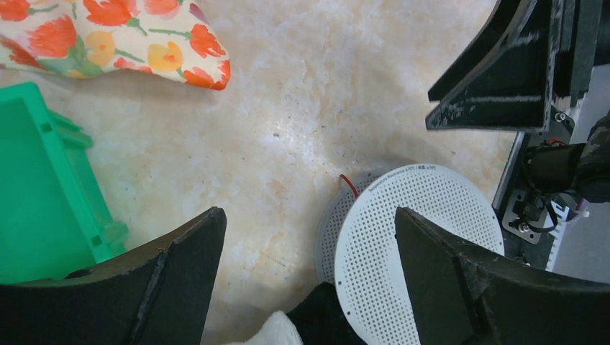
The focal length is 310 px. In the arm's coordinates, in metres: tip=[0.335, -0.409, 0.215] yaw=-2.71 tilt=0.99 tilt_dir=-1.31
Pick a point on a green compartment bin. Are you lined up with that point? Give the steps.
Green compartment bin: pixel (62, 235)
Where the gripper would land, going straight down: (265, 207)
Gap right in the picture ≈ -0.188 m
Gap up in the picture ≈ -0.026 m
Picture right, in the arm's axes = (cos(yaw), sin(yaw)) = (cos(-2.71), sin(-2.71)) = (-0.908, -0.418)
Picture up, in the arm's axes = (-sin(yaw), cos(yaw)) = (0.418, -0.908)
Move = gap right × picture right + gap up × picture up = -0.188 × (-0.908, -0.418) + (-0.026) × (0.418, -0.908) = (0.160, 0.102) m
Goal = tip + move = (0.335, -0.409) + (0.160, 0.102) = (0.495, -0.307) m
Length of the move = √(0.160² + 0.102²) = 0.190 m
Lined up (within 0.02 m)? 0.190 ≥ 0.02, so no
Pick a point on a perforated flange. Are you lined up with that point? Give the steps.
Perforated flange: pixel (426, 187)
Where the gripper would land, going straight down: (265, 207)
Gap right in the picture ≈ 0.158 m
Gap up in the picture ≈ 0.021 m
Picture right, in the arm's axes = (cos(yaw), sin(yaw)) = (cos(-2.71), sin(-2.71)) = (-0.908, -0.418)
Picture up, in the arm's axes = (-sin(yaw), cos(yaw)) = (0.418, -0.908)
Move = gap right × picture right + gap up × picture up = 0.158 × (-0.908, -0.418) + 0.021 × (0.418, -0.908) = (-0.135, -0.085) m
Goal = tip + move = (0.335, -0.409) + (-0.135, -0.085) = (0.200, -0.494) m
Length of the move = √((-0.135)² + (-0.085)²) = 0.160 m
Lined up (within 0.02 m)? 0.160 ≥ 0.02, so no
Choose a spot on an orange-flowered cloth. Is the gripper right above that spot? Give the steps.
Orange-flowered cloth: pixel (77, 39)
Where the gripper would land, going straight down: (265, 207)
Gap right in the picture ≈ -0.167 m
Gap up in the picture ≈ 0.142 m
Picture right, in the arm's axes = (cos(yaw), sin(yaw)) = (cos(-2.71), sin(-2.71)) = (-0.908, -0.418)
Picture up, in the arm's axes = (-sin(yaw), cos(yaw)) = (0.418, -0.908)
Move = gap right × picture right + gap up × picture up = -0.167 × (-0.908, -0.418) + 0.142 × (0.418, -0.908) = (0.211, -0.059) m
Goal = tip + move = (0.335, -0.409) + (0.211, -0.059) = (0.546, -0.468) m
Length of the move = √(0.211² + (-0.059)²) = 0.219 m
Lined up (within 0.02 m)? 0.219 ≥ 0.02, so no
